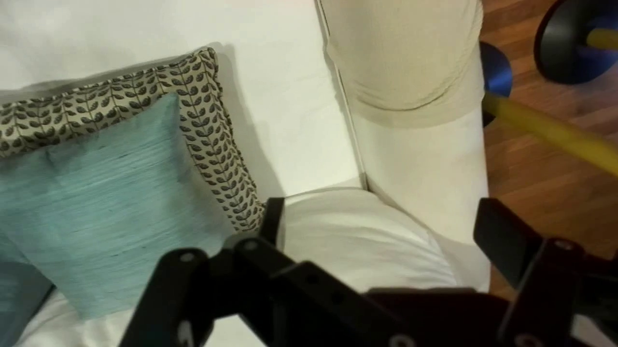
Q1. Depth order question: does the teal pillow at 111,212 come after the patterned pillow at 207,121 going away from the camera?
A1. Nope

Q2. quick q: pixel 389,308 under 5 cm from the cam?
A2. Nope

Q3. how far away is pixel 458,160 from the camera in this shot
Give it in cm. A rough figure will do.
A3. Approximately 71 cm

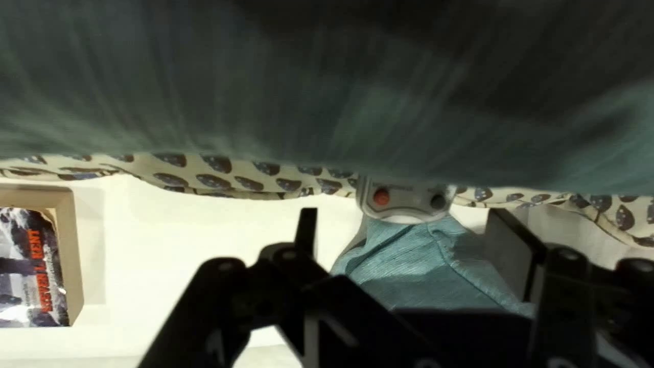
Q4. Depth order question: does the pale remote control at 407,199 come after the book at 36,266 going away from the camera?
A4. Nope

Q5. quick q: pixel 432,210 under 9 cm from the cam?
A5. Nope

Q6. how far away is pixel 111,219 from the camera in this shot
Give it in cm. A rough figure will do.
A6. Approximately 29 cm

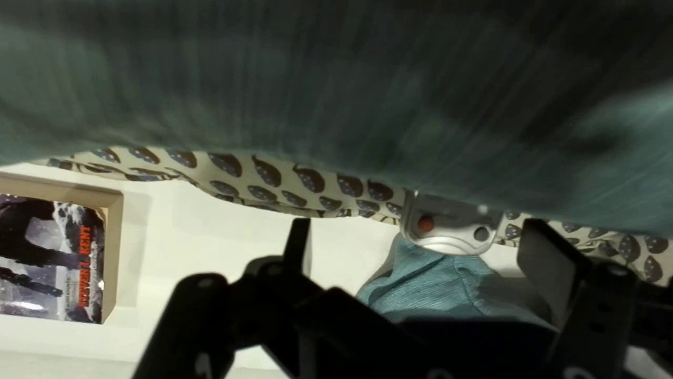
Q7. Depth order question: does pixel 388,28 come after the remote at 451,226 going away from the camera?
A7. Nope

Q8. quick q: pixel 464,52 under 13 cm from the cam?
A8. Yep

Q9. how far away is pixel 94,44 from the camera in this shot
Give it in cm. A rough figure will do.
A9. Approximately 6 cm

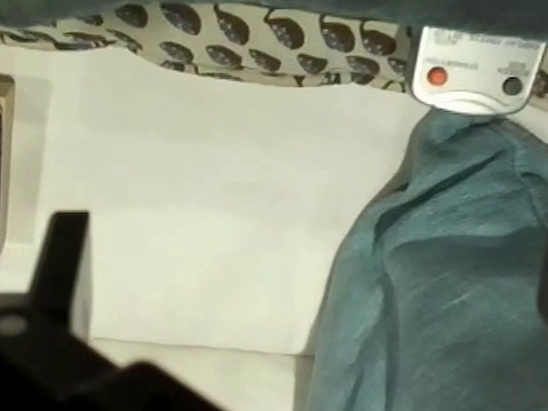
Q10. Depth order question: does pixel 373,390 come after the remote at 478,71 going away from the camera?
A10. Yep

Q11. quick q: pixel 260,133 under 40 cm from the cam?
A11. Nope

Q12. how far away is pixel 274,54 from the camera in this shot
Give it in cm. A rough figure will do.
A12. Approximately 36 cm

